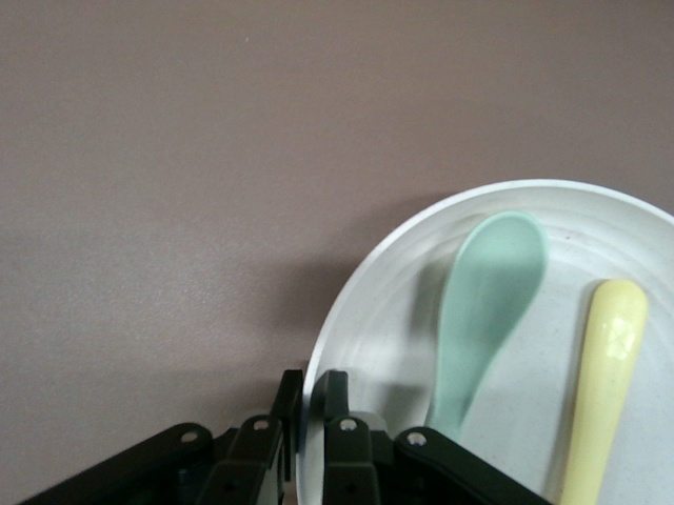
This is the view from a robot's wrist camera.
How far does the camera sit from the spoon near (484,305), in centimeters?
about 17.4 centimetres
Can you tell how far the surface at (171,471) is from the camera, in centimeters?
about 10.1 centimetres
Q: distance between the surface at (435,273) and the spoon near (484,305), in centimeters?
about 2.5 centimetres
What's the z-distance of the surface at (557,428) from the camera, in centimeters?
about 17.5 centimetres
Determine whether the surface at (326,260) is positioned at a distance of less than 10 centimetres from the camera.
no
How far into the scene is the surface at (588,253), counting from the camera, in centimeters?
about 17.6 centimetres
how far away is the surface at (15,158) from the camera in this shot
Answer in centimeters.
about 17.5 centimetres
